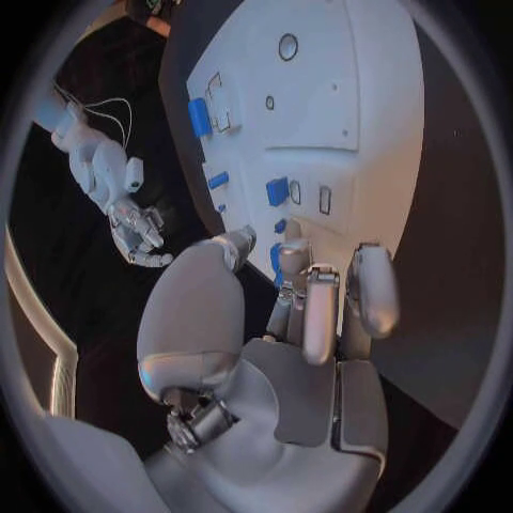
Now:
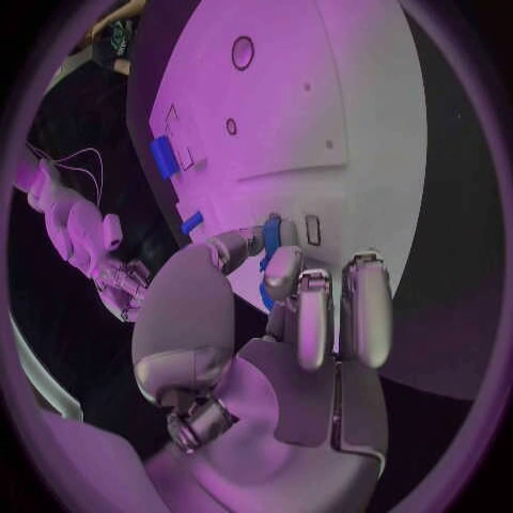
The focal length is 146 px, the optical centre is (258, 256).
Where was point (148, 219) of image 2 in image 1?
[168, 176]
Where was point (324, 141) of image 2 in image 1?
[341, 130]
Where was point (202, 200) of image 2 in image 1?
[231, 162]
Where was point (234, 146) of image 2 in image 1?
[269, 120]
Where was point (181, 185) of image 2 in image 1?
[210, 146]
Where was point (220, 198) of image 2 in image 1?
[248, 162]
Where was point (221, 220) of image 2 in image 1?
[246, 183]
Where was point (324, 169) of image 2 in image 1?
[339, 151]
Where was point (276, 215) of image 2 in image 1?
[296, 183]
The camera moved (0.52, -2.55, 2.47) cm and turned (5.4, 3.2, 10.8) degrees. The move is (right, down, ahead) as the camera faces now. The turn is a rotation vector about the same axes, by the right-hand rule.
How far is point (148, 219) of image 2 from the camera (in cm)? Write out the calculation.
Match in image 1: (168, 176)
Lens distortion: too large to triangulate
Estimated depth ≈ 52.7 cm
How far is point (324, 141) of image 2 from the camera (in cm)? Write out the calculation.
Match in image 1: (341, 130)
Lens distortion: too large to triangulate
Estimated depth ≈ 7.4 cm
